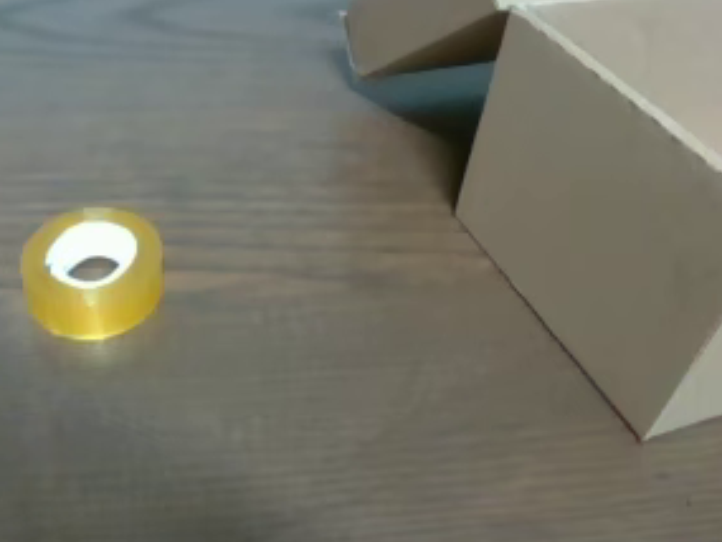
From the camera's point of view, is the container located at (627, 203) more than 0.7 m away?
No.
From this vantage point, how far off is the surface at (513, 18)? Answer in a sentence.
Its depth is about 0.313 m.
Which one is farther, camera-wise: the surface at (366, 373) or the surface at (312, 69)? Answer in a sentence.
I'd go with the surface at (312, 69).
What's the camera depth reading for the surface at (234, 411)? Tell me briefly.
Maybe 0.282 m.
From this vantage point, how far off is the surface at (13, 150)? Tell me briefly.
About 0.375 m from the camera.
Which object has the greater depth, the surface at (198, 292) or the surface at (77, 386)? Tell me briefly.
The surface at (198, 292), I'd say.
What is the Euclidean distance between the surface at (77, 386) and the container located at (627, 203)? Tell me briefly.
Approximately 0.196 m.
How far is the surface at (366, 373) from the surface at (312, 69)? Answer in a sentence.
That's roughly 0.227 m.
